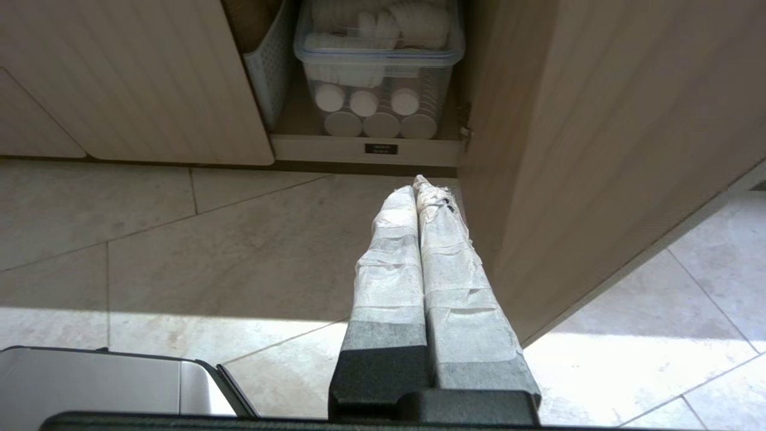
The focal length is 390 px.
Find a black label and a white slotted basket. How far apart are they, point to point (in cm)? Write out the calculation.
Black label: pixel (373, 148), depth ≈ 82.7 cm
White slotted basket: pixel (270, 61), depth ≈ 76.1 cm
Gap across the image ≈ 25.9 cm
Depth gap = 82.7 − 76.1 = 6.6 cm
Distance = √(gap across the image² + depth gap²) = √(25.9² + 6.6²) = 26.7 cm
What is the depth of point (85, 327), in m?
0.709
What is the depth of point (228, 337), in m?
0.704
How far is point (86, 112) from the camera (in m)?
0.732
